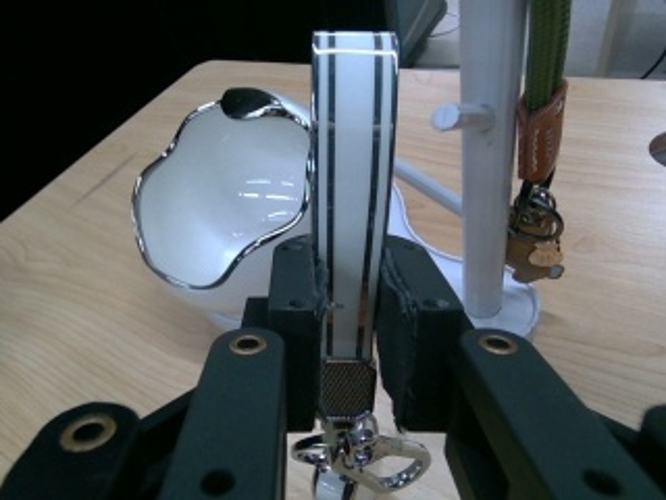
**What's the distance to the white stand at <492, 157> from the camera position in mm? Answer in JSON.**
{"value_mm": 172}

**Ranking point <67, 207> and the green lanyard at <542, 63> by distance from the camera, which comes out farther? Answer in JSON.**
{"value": "point <67, 207>"}

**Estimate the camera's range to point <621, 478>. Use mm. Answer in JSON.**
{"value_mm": 50}

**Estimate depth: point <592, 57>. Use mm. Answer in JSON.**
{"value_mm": 1411}

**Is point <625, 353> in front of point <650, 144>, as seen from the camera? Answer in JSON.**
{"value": true}

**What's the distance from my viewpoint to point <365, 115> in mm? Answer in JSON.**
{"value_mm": 83}

